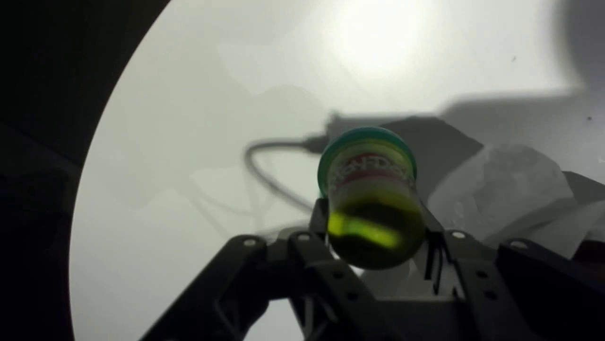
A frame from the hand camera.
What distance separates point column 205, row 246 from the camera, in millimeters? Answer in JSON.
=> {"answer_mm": 338}
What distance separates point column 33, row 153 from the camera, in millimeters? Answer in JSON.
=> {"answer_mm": 1280}
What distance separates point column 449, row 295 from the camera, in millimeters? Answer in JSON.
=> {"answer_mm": 108}
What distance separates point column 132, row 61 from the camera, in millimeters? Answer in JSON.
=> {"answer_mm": 307}
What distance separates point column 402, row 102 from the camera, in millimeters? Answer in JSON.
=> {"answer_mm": 262}
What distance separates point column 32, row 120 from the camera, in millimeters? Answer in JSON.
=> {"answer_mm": 1244}
